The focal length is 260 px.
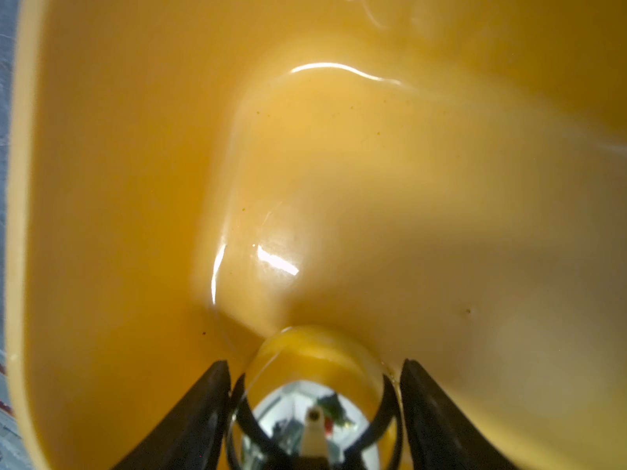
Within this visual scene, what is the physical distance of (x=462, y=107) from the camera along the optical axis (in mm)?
92

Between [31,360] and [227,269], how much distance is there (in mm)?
67

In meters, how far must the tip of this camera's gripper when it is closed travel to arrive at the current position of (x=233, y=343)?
0.05

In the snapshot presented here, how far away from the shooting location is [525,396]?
106 millimetres

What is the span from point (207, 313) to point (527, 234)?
135mm

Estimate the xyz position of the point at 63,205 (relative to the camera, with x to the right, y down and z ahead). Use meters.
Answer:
(-0.061, -0.007, 0.064)

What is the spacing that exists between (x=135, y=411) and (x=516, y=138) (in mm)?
159

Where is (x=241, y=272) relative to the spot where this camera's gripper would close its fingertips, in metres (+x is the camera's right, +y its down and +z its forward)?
(-0.035, -0.032, 0.028)

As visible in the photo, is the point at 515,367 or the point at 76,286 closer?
the point at 76,286

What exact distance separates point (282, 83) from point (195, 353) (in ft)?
0.37

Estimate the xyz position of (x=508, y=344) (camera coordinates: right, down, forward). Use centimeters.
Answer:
(7.6, 4.0, 10.4)

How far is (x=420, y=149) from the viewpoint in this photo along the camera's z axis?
0.10 metres

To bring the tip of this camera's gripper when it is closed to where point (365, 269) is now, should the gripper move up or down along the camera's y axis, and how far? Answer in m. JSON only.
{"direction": "up", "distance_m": 0.035}

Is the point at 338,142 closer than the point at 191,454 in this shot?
No

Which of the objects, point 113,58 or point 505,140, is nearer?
point 113,58

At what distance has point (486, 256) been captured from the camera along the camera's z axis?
0.10 meters

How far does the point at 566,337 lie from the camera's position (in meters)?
0.10

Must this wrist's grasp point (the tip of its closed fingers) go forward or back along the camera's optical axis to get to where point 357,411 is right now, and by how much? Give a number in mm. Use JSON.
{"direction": "back", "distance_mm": 21}

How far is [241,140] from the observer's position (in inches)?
4.40

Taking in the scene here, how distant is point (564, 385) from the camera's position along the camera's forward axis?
0.10m

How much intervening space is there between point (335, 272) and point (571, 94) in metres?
0.10

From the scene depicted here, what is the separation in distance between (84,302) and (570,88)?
161 mm

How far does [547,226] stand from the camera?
9.4 cm

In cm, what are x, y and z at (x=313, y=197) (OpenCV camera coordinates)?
(0.0, -1.5, 11.0)

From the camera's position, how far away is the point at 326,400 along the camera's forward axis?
0.245 ft
